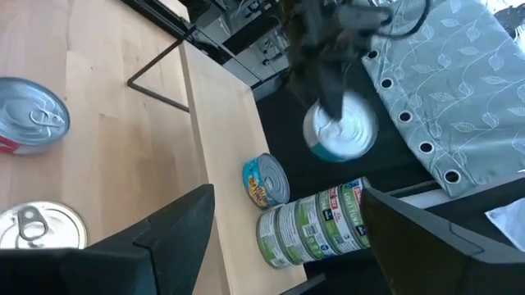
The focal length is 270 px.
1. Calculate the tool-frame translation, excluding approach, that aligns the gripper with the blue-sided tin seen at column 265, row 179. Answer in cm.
left: 0.9 cm, then down: 12.4 cm
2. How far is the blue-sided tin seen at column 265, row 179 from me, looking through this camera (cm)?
38.8 cm
